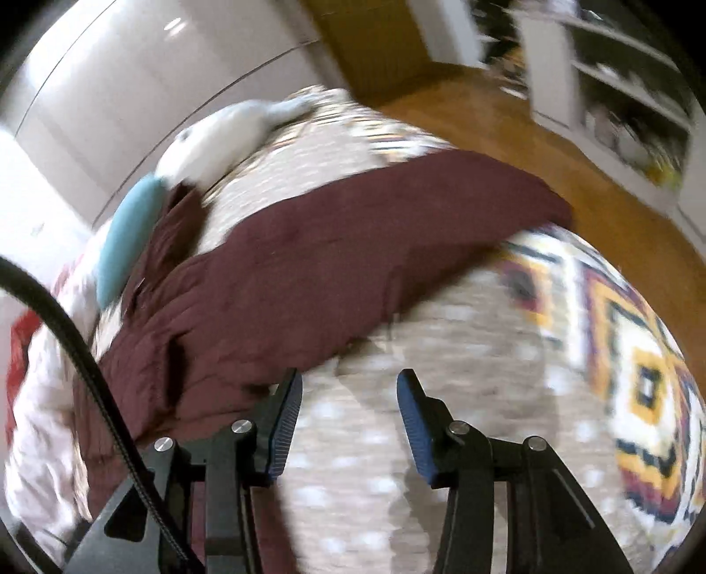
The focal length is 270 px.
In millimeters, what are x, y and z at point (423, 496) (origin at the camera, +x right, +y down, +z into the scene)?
(42, 108, 120)

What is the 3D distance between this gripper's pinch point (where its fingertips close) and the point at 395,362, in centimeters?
5.0

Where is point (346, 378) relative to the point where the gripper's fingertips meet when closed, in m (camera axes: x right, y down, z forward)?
(-0.003, 0.013, 0.050)

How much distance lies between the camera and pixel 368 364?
6.99 inches

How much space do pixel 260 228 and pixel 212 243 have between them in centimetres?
19.9

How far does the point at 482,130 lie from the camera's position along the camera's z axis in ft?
3.775

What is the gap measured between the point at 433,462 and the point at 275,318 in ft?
0.537

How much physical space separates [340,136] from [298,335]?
0.382 meters

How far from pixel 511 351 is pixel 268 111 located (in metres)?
0.752

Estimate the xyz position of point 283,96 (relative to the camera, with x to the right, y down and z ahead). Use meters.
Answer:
(-0.440, -1.407, 1.396)

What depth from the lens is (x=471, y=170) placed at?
0.708 ft

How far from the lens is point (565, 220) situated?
17.2 cm

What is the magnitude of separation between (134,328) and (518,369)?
1.638 ft

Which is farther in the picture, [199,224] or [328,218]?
[199,224]

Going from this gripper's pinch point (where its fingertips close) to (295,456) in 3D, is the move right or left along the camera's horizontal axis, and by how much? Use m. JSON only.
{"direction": "left", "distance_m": 0.038}

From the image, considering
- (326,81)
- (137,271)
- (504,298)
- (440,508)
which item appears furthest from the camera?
(326,81)

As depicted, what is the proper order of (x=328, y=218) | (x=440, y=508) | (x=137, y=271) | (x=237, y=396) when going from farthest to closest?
(x=137, y=271) → (x=328, y=218) → (x=237, y=396) → (x=440, y=508)

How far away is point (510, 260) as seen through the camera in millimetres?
173

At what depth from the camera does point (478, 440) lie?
66 millimetres

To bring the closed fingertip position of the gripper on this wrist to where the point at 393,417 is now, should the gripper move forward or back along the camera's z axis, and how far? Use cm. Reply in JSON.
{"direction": "forward", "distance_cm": 2.3}

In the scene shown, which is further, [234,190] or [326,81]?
[326,81]

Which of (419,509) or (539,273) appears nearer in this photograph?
(419,509)

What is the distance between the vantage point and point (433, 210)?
0.671 feet

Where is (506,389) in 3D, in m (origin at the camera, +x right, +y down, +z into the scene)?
(0.091, 0.049, 0.132)

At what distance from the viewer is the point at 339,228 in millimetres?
224

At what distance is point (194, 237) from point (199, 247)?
0.135 feet

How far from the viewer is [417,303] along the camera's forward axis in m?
0.184
